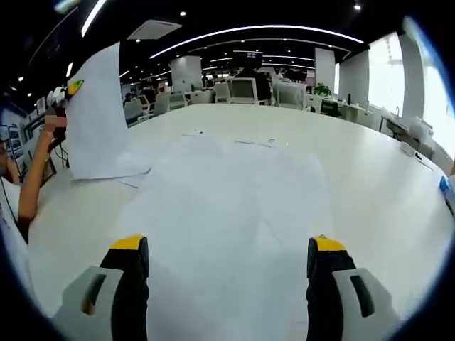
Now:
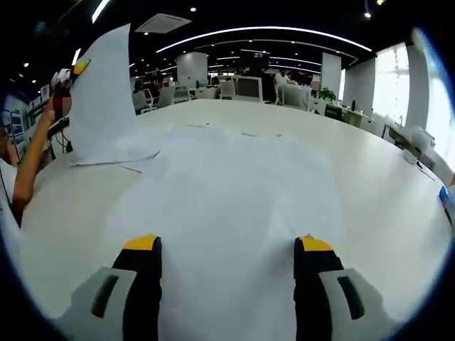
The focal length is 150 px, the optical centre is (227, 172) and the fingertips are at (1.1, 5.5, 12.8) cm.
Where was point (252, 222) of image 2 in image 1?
[243, 230]
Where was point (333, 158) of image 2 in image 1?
[326, 161]
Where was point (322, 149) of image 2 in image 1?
[317, 150]
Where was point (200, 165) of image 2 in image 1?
[192, 178]
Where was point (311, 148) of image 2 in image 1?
[305, 153]
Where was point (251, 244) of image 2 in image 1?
[243, 249]
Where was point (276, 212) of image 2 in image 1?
[267, 219]
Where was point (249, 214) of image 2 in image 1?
[240, 223]
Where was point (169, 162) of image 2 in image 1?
[164, 175]
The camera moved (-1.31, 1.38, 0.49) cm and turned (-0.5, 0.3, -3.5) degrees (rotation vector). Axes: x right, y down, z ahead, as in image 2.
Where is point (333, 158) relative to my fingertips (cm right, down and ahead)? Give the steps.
Same point in image 1: (326, 161)
Lens distortion: too large to triangulate
Depth ~ 24.4 cm
Right of the camera ~ 20.9 cm
Down from the camera ~ -2.8 cm
Offset = (right, down, depth) - fingertips = (20.9, -2.8, 24.4) - (1.1, 5.5, 12.8) = (19.8, -8.3, 11.6) cm
Is that point where the fingertips would close? no
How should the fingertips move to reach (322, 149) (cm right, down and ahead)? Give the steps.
Same point in image 1: (317, 150)
Lens distortion: too large to triangulate
Depth ~ 27.8 cm
Right of the camera ~ 20.7 cm
Down from the camera ~ -5.1 cm
Offset = (right, down, depth) - fingertips = (20.7, -5.1, 27.8) - (1.1, 5.5, 12.8) = (19.6, -10.6, 15.0) cm
Is that point where the fingertips would close? no
